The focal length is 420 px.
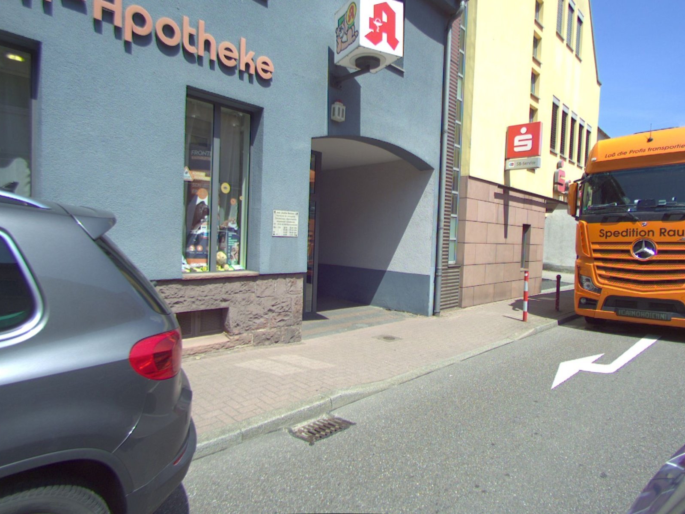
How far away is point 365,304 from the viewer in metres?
9.82

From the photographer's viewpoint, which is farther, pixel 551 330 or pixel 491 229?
pixel 491 229

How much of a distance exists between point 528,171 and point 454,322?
625cm

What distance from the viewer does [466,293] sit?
9.96 m

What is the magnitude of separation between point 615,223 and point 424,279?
12.2ft

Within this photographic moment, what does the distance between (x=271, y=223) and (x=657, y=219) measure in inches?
273

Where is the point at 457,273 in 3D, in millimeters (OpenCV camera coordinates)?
(2621, 375, 9798)

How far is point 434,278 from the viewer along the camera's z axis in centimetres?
879

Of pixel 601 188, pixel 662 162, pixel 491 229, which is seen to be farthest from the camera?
pixel 491 229

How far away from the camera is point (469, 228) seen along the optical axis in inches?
388

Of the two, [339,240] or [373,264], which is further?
[339,240]

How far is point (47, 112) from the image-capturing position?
149 inches

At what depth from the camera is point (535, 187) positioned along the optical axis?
12.7 m

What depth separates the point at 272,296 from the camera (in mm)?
5865

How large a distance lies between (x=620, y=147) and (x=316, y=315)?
6.71 meters

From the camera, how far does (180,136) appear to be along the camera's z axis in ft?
15.5

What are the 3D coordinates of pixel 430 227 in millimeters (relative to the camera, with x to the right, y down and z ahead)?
(1799, -579, 8734)

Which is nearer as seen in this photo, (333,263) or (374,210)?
(374,210)

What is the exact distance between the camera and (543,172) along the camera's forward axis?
13.1 meters

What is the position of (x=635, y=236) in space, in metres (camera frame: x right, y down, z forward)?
(5.40, -0.36, 7.90)

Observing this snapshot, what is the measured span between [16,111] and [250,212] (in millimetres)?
2644

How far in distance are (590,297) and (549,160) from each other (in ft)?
20.8

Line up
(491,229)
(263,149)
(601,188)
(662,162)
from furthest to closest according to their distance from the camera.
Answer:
1. (491,229)
2. (601,188)
3. (662,162)
4. (263,149)
